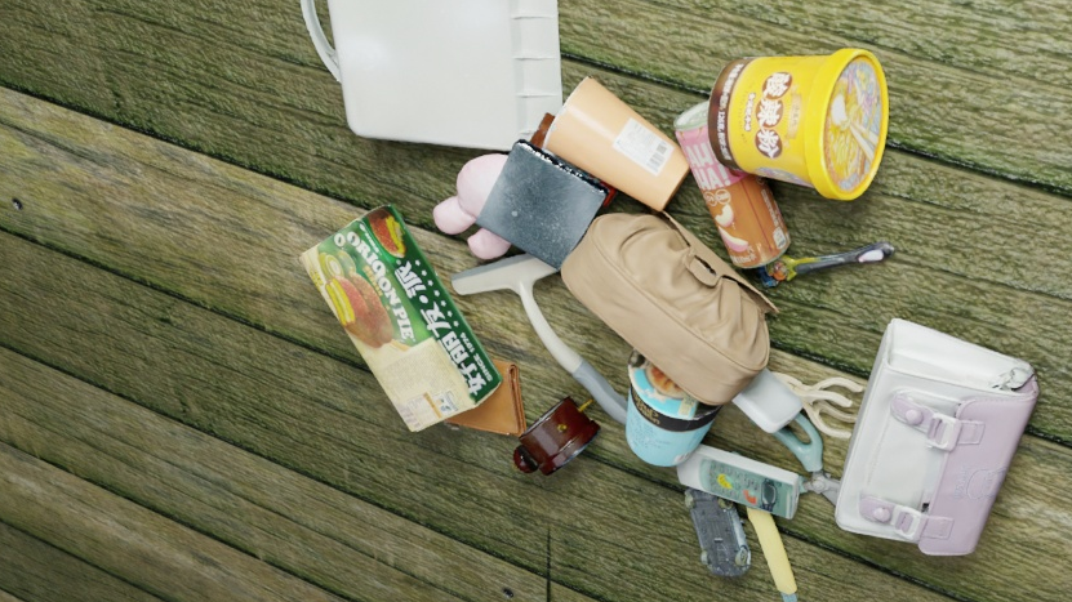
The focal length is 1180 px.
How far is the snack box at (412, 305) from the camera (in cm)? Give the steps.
Endpoints: (342, 227), (461, 413)
Actual size ≈ 24.5 cm
Apparent size = √((461 - 342)² + (413 - 227)²) = 221 px
Depth = focal length × actual size / apparent size = 1180 × 24.5 / 221 = 130.8 cm
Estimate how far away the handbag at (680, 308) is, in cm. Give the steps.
Endpoints: (591, 224), (763, 371)
Actual size ≈ 20.9 cm
Apparent size = √((763 - 591)² + (371 - 224)²) = 226 px
Depth = focal length × actual size / apparent size = 1180 × 20.9 / 226 = 109.1 cm
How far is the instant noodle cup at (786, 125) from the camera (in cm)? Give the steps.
Endpoints: (706, 121), (888, 121)
Actual size ≈ 14.8 cm
Apparent size = 888 - 706 = 182 px
Depth = focal length × actual size / apparent size = 1180 × 14.8 / 182 = 96.0 cm
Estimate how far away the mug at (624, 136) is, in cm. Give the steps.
Endpoints: (560, 109), (678, 186)
Actual size ≈ 12.8 cm
Apparent size = √((678 - 560)² + (186 - 109)²) = 141 px
Depth = focal length × actual size / apparent size = 1180 × 12.8 / 141 = 107.1 cm
